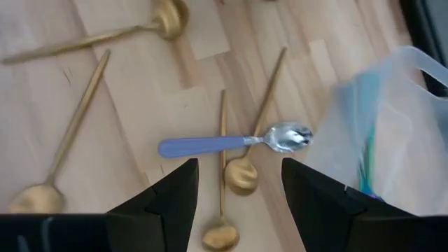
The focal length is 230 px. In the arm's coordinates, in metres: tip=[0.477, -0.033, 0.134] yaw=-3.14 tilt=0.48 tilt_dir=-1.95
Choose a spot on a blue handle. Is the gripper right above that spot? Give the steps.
Blue handle: at (231, 143)
Going straight down, the gripper lands at: (208, 154)
Error right in the picture ≈ 0.022 m
Error up in the picture ≈ 0.012 m
Picture right, in the arm's axes = (cos(yaw), sin(yaw)) = (cos(-3.14), sin(-3.14)) = (-1.000, -0.002)
Picture up, in the arm's axes = (-sin(yaw), cos(yaw)) = (0.002, -1.000)
Move = error right × picture right + error up × picture up = 0.022 × (-1.000, -0.002) + 0.012 × (0.002, -1.000) = (-0.022, -0.012) m
New position = tip + move = (0.477, -0.033) + (-0.022, -0.012) = (0.455, -0.045) m
Length of the move = √((-0.022)² + (-0.012)²) = 0.025 m
Lined up (within 0.02 m)? 0.025 ≥ 0.02, so no
